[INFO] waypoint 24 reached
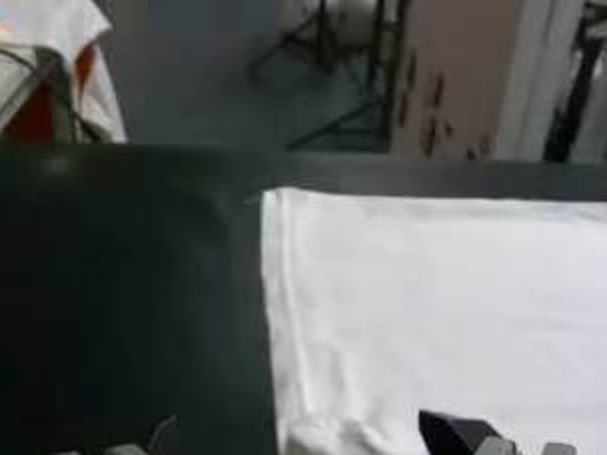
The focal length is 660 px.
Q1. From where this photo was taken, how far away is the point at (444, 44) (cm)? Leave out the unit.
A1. 163.7

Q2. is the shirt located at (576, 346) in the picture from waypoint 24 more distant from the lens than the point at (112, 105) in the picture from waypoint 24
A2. no

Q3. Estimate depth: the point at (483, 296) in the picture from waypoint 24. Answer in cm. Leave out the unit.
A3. 41.8

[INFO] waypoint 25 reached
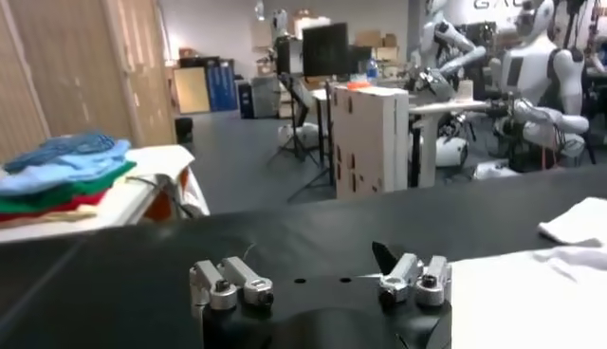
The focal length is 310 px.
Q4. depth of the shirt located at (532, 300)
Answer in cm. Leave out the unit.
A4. 30.2

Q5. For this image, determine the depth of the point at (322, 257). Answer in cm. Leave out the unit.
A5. 39.3

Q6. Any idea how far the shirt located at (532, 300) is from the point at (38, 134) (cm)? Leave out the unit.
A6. 231.7

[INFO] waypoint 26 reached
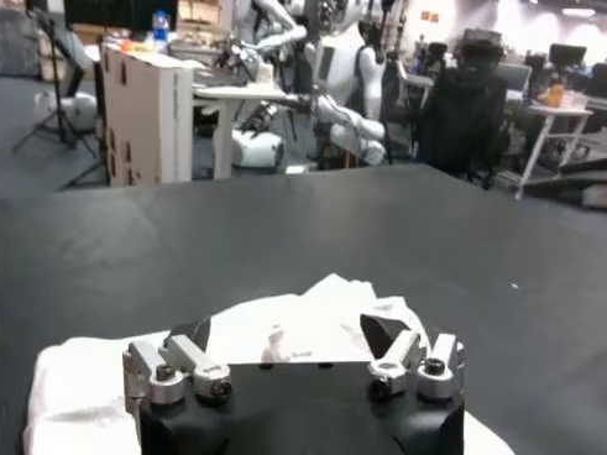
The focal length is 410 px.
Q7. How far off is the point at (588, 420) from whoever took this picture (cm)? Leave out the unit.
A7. 33.7

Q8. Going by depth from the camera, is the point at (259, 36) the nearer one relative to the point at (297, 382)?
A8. no

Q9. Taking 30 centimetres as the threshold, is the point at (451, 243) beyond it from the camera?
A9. yes

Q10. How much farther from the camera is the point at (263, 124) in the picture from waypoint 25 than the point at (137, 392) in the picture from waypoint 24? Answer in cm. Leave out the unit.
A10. 523.6

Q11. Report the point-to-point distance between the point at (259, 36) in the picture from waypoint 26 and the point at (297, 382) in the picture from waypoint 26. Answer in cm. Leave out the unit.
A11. 312.2

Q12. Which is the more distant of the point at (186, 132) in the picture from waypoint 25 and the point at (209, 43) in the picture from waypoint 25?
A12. point at (209, 43) in the picture from waypoint 25

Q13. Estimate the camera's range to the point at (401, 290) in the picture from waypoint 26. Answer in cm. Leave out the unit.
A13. 46.1

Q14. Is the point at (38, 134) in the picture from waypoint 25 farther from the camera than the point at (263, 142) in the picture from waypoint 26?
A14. no

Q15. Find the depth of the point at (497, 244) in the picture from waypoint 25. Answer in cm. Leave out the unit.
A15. 39.0

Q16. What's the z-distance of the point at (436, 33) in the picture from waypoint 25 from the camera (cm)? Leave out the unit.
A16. 256.8

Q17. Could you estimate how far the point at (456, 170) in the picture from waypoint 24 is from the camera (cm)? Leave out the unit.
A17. 57.0

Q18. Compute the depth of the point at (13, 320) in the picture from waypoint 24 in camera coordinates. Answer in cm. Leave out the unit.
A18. 36.4

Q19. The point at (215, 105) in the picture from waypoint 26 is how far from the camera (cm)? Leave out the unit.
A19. 154.4

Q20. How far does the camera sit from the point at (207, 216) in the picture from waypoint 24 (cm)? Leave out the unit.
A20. 47.5

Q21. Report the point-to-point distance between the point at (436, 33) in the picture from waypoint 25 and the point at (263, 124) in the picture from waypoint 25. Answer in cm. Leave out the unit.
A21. 351.4

